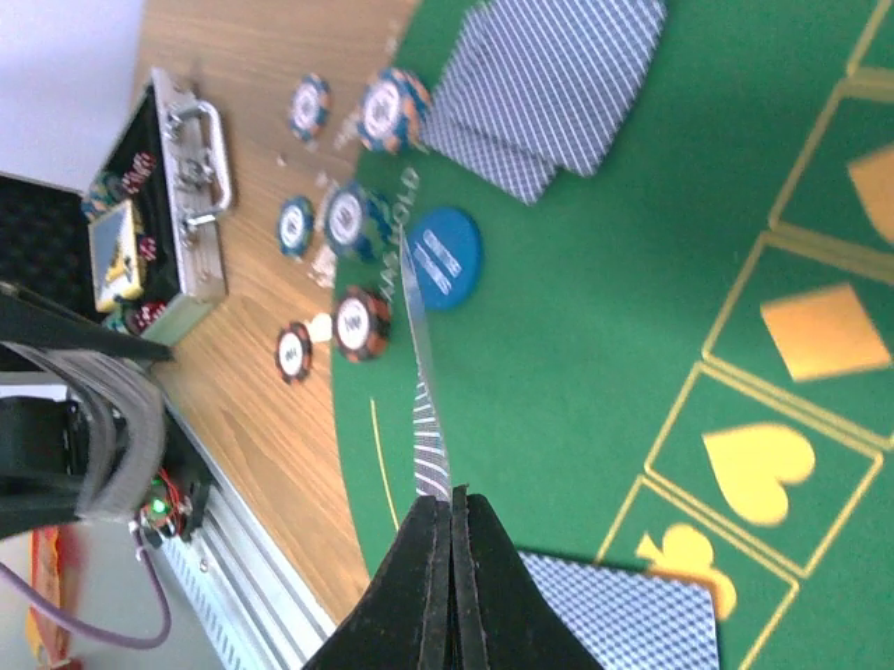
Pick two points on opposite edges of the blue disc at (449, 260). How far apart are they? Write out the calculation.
True size ~ 4.7 cm
Edges: (436, 210), (460, 302)
Size in the image = sqrt((460 - 436)**2 + (302 - 210)**2) = 95 px
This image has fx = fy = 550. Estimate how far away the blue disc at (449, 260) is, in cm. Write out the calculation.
Distance = focal length * true size / size in the image = 550 * 4.7 / 95 = 27.2 cm
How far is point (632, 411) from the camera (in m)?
0.197
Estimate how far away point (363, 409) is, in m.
0.302
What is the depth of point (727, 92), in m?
0.176
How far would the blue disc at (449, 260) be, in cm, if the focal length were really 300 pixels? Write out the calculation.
Distance = focal length * true size / size in the image = 300 * 4.7 / 95 = 14.8 cm
